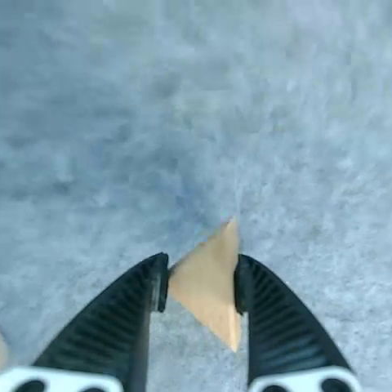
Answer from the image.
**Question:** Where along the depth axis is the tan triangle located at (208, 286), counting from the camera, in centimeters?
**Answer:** ~11.9cm

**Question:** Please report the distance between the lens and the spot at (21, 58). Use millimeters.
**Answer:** ~126mm

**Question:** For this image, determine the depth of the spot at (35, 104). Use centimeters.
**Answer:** ~13.1cm

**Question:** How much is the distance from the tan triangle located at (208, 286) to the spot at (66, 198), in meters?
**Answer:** ~0.063m

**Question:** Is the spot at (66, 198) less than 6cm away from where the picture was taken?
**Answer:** no

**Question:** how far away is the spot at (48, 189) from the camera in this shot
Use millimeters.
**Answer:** ~140mm

